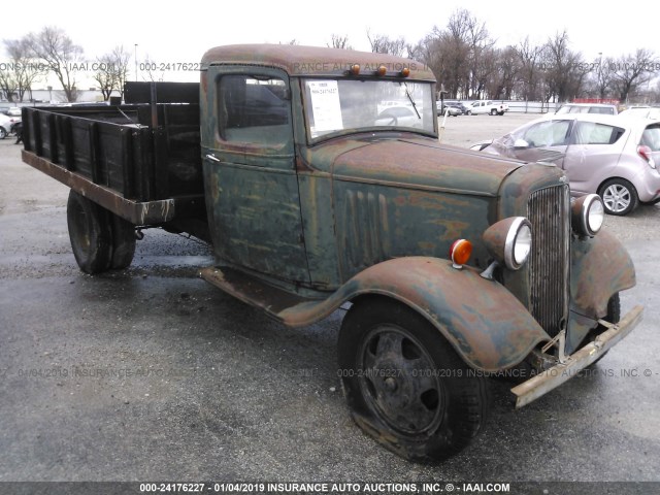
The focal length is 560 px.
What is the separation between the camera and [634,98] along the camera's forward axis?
2702 inches

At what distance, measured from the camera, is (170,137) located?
4340 millimetres

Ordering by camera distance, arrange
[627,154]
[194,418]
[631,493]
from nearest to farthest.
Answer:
1. [631,493]
2. [194,418]
3. [627,154]

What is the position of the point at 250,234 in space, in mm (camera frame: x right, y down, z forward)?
(-586, -95, 4125)

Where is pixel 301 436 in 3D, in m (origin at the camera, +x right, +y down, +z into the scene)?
(-0.16, 1.05, 3.13)

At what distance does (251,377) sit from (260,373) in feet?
0.26

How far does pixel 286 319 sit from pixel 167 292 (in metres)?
2.19

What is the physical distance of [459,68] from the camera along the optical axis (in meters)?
67.1

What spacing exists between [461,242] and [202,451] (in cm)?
175

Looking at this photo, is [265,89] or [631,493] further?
[265,89]

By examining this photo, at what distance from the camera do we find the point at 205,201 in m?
4.46

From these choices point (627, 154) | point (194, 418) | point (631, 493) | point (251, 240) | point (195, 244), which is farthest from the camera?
point (627, 154)

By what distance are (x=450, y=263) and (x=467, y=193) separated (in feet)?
1.29

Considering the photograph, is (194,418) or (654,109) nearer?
(194,418)

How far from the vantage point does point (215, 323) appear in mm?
4648

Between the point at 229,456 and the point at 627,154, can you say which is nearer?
the point at 229,456

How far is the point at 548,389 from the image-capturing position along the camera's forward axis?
2693mm

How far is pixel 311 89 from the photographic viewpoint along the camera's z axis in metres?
3.62

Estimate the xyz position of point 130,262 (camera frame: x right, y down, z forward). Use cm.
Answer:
(-210, 16, 591)

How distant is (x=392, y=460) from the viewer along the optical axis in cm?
294

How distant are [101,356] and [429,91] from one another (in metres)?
3.14

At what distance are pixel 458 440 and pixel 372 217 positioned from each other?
4.47ft

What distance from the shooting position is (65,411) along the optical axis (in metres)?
3.34
